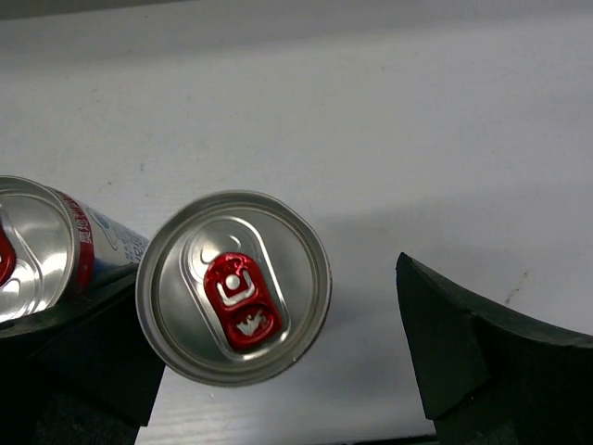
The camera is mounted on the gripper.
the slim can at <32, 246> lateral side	left
